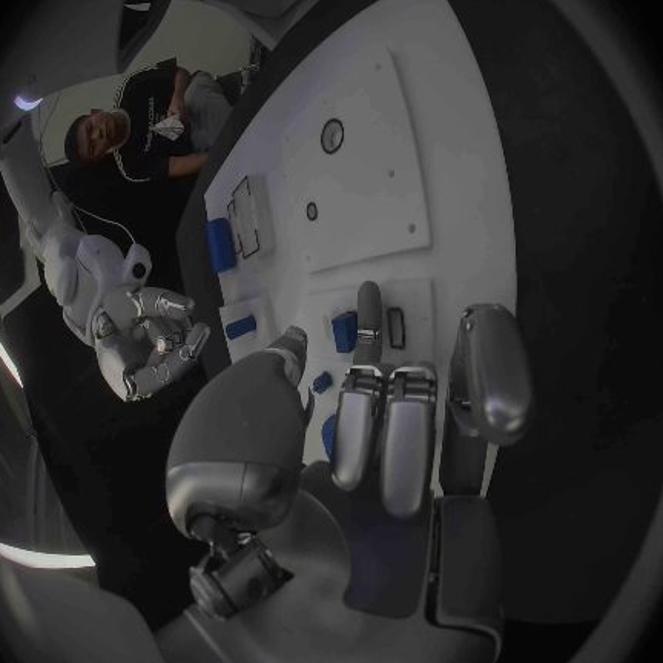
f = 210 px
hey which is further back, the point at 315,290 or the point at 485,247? point at 315,290
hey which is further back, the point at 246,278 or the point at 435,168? point at 246,278
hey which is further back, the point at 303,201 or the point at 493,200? point at 303,201
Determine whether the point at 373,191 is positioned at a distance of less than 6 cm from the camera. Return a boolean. False
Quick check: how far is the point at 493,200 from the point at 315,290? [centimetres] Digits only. 15.1
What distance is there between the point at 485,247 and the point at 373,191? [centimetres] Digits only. 7.6
